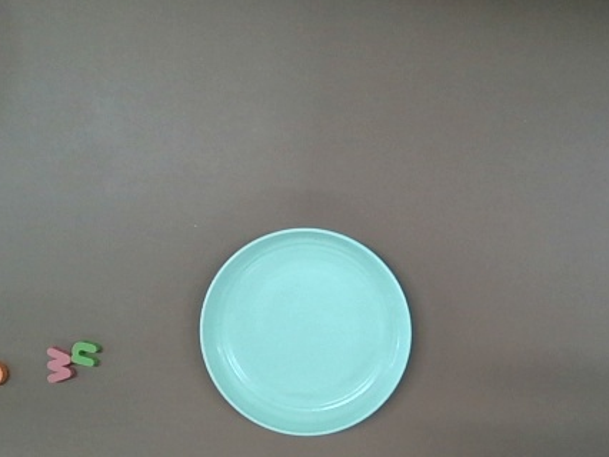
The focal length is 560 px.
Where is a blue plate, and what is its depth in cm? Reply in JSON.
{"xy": [306, 333], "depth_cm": 54.0}
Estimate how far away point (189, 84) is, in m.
0.52
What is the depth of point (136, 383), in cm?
55.9
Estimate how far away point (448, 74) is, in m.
0.51
